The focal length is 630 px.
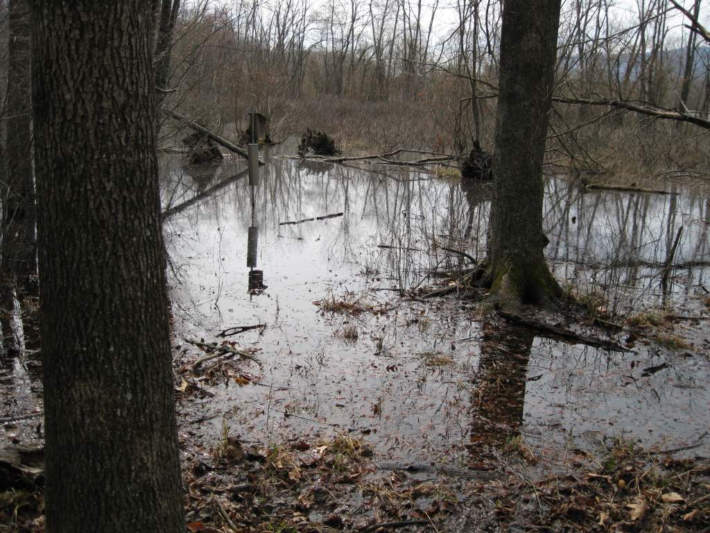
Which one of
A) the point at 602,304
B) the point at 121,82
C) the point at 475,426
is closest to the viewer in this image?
the point at 121,82

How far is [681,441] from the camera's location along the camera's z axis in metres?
4.32

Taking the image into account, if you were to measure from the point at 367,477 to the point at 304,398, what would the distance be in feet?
4.16

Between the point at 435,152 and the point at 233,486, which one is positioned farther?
the point at 435,152

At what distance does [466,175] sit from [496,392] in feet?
48.6

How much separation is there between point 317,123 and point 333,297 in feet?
87.9

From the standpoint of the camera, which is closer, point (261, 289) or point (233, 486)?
point (233, 486)

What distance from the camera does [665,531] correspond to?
3.23 metres

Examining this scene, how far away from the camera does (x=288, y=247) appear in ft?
34.9

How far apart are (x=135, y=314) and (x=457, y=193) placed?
14.8 metres

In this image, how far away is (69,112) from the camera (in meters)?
2.19

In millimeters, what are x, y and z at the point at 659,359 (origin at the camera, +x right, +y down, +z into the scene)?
(2840, 865, 5887)

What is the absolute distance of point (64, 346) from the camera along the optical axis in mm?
2322

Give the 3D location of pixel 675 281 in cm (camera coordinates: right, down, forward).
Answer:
(436, 20, 858)

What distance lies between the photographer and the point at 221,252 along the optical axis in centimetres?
1012

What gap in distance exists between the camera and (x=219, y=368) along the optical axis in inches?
212

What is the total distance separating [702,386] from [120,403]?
4.82 meters

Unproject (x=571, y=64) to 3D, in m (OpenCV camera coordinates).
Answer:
(2.18, -2.02, 6.33)

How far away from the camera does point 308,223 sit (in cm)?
1276

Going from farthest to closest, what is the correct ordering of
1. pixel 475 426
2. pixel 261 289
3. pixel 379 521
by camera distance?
1. pixel 261 289
2. pixel 475 426
3. pixel 379 521

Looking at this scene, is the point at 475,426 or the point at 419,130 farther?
the point at 419,130

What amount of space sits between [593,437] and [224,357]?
3134 mm

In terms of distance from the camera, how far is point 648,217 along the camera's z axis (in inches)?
527
